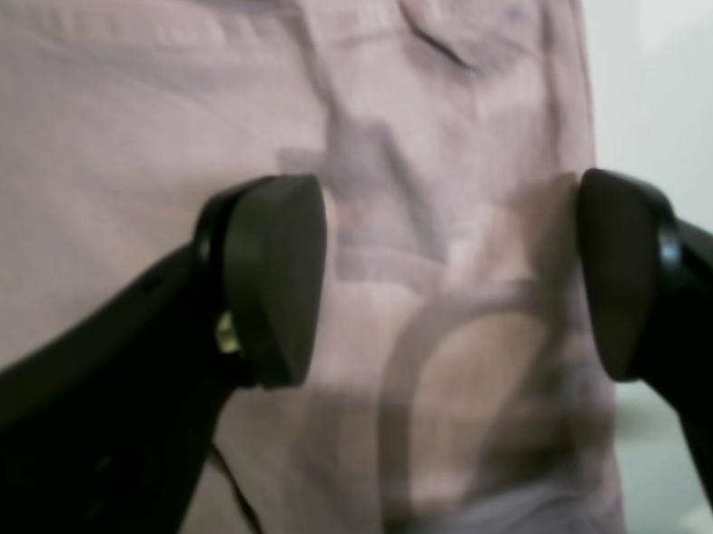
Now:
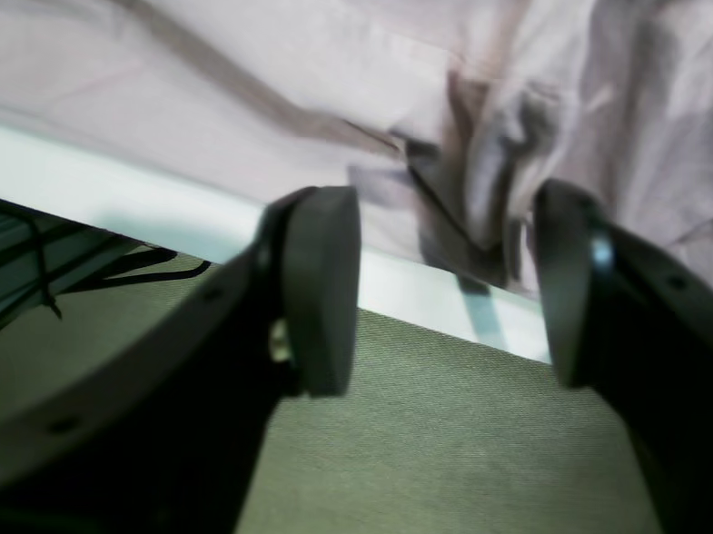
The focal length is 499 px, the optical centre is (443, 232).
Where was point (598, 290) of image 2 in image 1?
on the gripper
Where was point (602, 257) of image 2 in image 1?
on the gripper
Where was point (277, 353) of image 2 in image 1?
on the gripper
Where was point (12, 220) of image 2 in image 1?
out of view
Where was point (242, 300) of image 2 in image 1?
on the gripper
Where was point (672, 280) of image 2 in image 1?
on the gripper
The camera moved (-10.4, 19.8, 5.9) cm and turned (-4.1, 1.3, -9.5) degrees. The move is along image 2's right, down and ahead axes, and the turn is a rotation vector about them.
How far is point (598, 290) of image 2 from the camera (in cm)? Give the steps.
Same point in image 1: it moves with the camera, so can't triangulate
Depth by eye ≈ 8.5 cm
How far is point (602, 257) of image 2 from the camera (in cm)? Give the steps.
Same point in image 1: it moves with the camera, so can't triangulate
Depth by eye ≈ 8.4 cm
